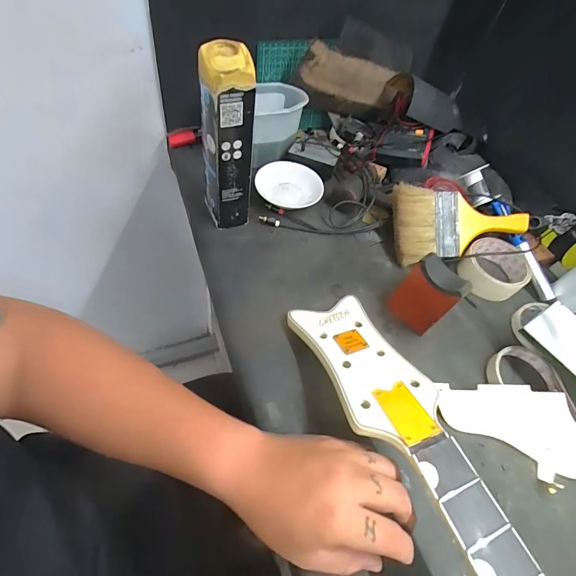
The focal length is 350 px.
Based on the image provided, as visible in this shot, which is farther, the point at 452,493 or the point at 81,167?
the point at 81,167

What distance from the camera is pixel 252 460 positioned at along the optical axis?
0.954 ft

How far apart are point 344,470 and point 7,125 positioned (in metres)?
0.79

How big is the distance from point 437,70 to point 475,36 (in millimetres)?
81

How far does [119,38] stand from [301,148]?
29.9cm

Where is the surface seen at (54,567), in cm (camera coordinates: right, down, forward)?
(-16.0, 19.2, 23.8)

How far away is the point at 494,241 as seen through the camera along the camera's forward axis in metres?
0.52

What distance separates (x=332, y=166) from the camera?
55.6 centimetres

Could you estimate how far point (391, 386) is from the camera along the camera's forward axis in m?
0.33

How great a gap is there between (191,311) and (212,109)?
72.5cm

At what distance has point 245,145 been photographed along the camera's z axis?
39.2 centimetres

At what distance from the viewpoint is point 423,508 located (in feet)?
1.08

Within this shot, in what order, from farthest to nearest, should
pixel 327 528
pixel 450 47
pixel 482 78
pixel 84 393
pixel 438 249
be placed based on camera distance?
pixel 482 78 > pixel 450 47 > pixel 438 249 > pixel 84 393 > pixel 327 528

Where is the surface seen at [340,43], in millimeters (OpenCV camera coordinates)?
(82, -379, 538)

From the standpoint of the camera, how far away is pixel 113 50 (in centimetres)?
51.3

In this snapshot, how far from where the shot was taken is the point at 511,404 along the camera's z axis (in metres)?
0.39

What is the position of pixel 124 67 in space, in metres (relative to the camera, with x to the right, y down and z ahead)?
(-0.241, -0.324, 0.511)

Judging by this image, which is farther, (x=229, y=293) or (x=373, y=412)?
(x=229, y=293)

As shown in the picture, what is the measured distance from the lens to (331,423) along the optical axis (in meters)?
0.36

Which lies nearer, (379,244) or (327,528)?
(327,528)

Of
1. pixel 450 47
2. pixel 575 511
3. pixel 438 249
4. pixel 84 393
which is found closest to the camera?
pixel 84 393

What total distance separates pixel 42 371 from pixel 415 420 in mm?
318

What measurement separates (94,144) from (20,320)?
43.9cm
